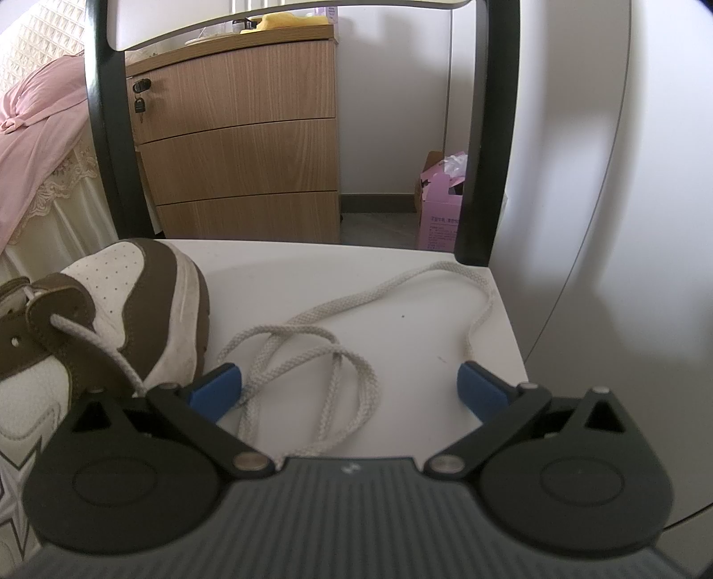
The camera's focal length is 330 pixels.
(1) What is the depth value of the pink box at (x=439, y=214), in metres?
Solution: 0.673 m
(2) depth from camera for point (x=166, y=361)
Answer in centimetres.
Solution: 13.1 cm
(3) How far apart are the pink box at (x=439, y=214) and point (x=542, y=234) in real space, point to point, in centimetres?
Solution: 25.0 cm
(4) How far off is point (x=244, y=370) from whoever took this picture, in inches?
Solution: 6.3 in
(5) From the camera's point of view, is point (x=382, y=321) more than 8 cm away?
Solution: Yes
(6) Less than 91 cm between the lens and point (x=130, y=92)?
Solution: Yes
